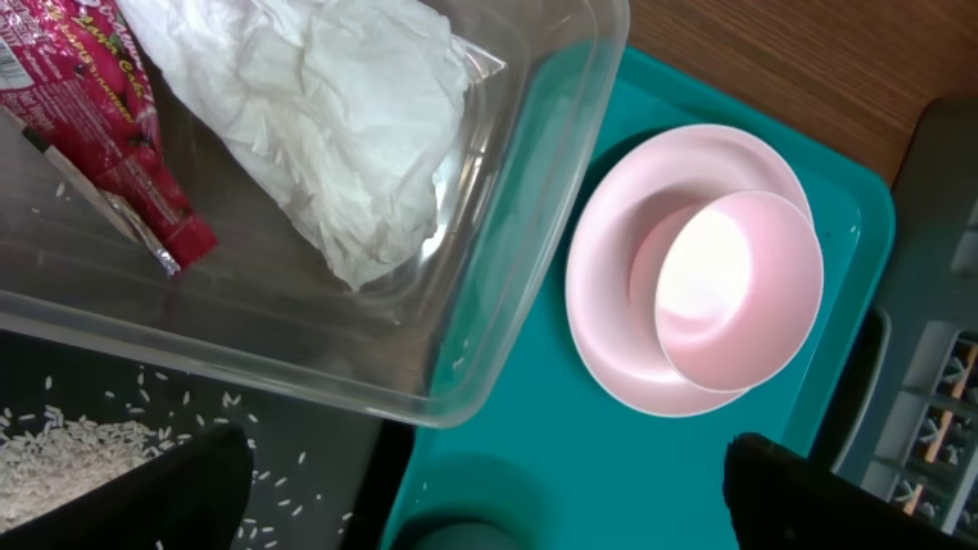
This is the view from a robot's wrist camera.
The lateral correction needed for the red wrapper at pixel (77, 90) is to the left.
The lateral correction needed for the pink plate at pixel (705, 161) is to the right.
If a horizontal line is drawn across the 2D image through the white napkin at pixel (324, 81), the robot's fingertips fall below it.
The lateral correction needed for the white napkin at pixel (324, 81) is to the left.
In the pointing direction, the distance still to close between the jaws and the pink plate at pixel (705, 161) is 24.7 centimeters.
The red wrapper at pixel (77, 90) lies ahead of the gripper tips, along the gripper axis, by 13.4 centimeters.
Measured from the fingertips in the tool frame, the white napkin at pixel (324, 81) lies 7.2 centimeters to the left, 5.4 centimeters up and 15.9 centimeters forward.
